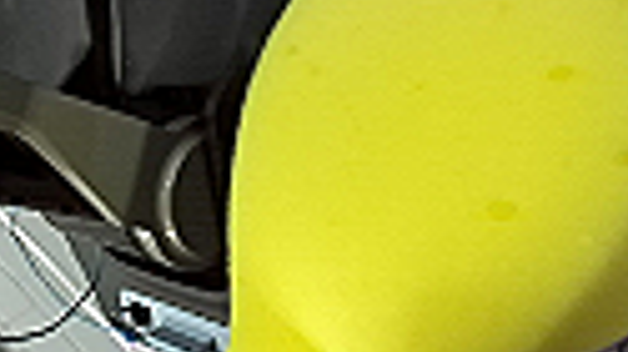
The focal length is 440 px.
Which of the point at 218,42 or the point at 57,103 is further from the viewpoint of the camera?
the point at 218,42

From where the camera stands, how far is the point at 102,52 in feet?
1.502

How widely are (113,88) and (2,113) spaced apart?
23.5 centimetres

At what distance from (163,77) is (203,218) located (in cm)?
19.4

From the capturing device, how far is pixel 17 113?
250 mm

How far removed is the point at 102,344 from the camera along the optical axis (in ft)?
3.554

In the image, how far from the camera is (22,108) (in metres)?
0.252

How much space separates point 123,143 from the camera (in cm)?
29.3

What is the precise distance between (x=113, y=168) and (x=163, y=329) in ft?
0.845

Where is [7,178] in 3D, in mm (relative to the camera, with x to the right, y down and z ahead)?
(-183, 2, 263)

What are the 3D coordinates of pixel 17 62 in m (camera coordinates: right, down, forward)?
(-0.362, -0.138, 0.540)

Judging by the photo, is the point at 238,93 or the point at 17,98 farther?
the point at 238,93

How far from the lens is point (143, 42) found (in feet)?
1.503

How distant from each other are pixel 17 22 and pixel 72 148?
34.9 centimetres

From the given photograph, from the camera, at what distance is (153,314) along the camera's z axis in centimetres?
49.1

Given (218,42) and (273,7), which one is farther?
(218,42)

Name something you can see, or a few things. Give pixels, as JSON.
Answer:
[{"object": "bright yellow sponge", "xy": [474, 183]}]

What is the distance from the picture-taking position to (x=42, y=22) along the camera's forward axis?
48.9 cm
